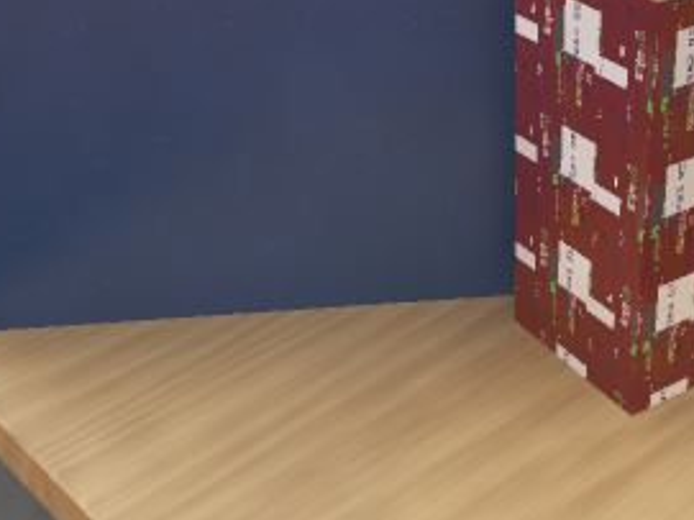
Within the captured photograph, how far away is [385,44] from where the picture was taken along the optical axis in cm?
48.2

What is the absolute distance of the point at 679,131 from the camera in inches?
16.14

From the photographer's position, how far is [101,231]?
52.8 cm

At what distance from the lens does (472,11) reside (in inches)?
18.66

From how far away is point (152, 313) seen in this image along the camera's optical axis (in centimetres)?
55.2

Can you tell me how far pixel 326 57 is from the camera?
48.4cm

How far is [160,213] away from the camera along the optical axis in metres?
0.524

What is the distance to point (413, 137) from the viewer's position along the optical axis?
504 mm

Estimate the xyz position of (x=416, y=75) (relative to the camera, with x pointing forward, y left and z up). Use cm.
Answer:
(48.9, -2.9, 7.7)

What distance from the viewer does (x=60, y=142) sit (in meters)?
0.504
